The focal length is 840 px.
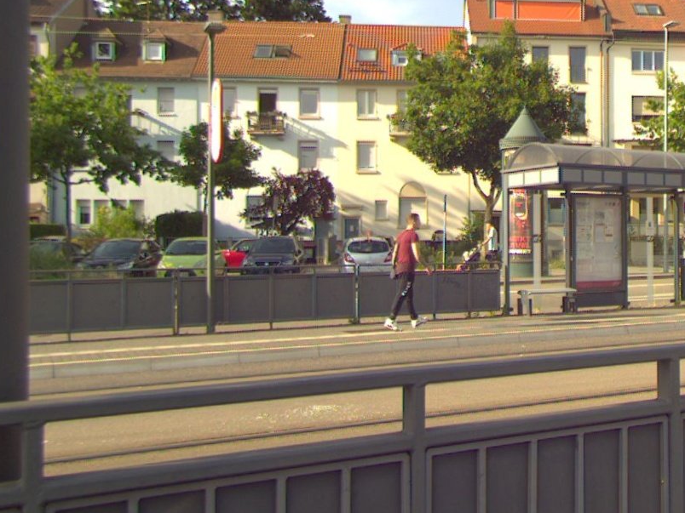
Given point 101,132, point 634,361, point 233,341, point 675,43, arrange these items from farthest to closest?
point 675,43
point 101,132
point 233,341
point 634,361

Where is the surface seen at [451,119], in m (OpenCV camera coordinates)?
(5.37, -6.45, 40.66)

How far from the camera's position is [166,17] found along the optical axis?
53.6m

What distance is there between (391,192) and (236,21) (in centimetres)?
1437

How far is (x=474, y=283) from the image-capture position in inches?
594

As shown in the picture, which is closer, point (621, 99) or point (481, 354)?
point (481, 354)

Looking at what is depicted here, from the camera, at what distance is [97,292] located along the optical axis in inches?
513

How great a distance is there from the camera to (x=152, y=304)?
522 inches

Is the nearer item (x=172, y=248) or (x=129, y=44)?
(x=172, y=248)

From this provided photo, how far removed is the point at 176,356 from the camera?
10488 mm

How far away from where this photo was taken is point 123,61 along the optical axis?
49.6 meters

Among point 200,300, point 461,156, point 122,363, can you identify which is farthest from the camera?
point 461,156

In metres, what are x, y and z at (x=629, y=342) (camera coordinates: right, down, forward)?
(4.01, 1.18, 11.37)

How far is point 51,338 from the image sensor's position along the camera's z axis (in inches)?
483

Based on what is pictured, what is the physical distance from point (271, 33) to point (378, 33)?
6.40 m

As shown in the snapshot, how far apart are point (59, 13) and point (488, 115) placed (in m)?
28.1

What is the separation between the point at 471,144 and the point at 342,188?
12.2m

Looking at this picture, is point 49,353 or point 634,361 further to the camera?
point 49,353

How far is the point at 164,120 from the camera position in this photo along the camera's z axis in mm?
49379

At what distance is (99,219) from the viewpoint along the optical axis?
47.9 m

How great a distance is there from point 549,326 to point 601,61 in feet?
127

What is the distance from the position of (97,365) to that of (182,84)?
4098 centimetres

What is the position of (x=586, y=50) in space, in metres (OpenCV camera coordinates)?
(14.25, -11.63, 47.24)
